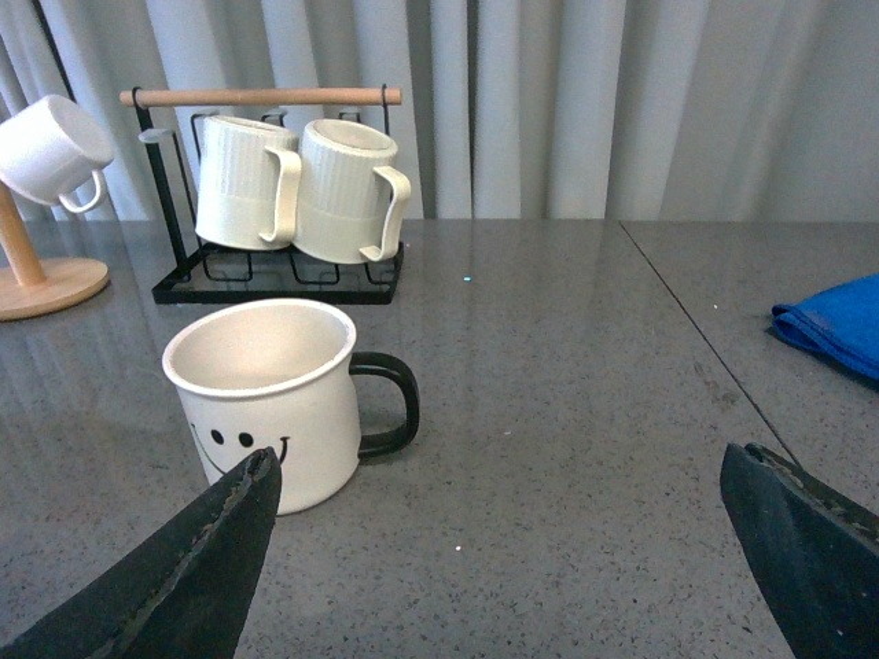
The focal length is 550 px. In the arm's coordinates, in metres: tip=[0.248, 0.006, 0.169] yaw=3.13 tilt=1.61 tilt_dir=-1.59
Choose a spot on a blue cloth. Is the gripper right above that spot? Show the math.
Blue cloth: pixel (838, 323)
Spot straight below the gripper: below the picture
Gap right in the picture ≈ 0.298 m
Gap up in the picture ≈ 0.299 m
Picture right, in the arm's axes = (cos(yaw), sin(yaw)) = (cos(3.13), sin(3.13)) = (-1.000, 0.012)
Picture up, in the arm's axes = (-sin(yaw), cos(yaw)) = (-0.012, -1.000)
Move = gap right × picture right + gap up × picture up = 0.298 × (-1.000, 0.012) + 0.299 × (-0.012, -1.000) = (-0.302, -0.295) m
Target = tip + move = (0.248, 0.006) + (-0.302, -0.295) = (-0.054, -0.289) m
Distance to move = √((-0.302)² + (-0.295)²) = 0.422 m
Lined up (within 0.02 m)? 0.422 ≥ 0.02, so no
